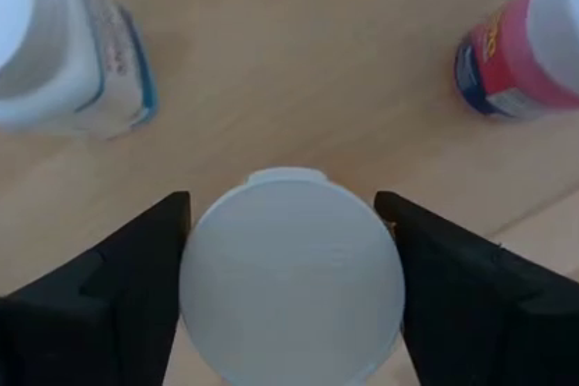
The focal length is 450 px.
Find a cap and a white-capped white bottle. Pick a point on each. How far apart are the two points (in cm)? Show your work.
Cap: pixel (291, 283), depth ≈ 8.5 cm
White-capped white bottle: pixel (16, 38), depth ≈ 10.1 cm
Gap across the image ≈ 7.8 cm
Depth gap = 10.1 - 8.5 = 1.6 cm
Distance = √(gap across the image² + depth gap²) = √(7.8² + 1.6²) = 8.0 cm
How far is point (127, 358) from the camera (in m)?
0.065
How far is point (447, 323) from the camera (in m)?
0.075
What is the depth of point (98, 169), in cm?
18.2
